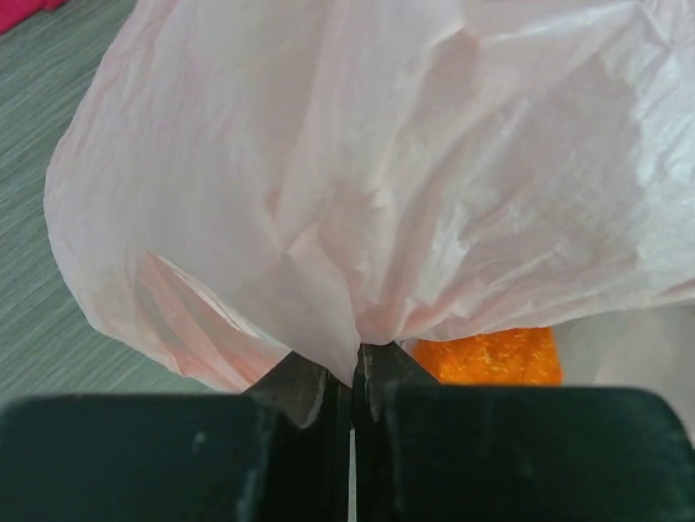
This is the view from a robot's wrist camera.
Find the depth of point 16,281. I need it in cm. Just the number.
26.4
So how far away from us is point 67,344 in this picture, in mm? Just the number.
271
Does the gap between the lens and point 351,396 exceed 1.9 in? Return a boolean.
True
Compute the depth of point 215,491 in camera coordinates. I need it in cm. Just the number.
3.1
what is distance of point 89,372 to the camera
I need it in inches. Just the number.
10.8
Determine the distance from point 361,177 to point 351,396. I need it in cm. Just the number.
6.4
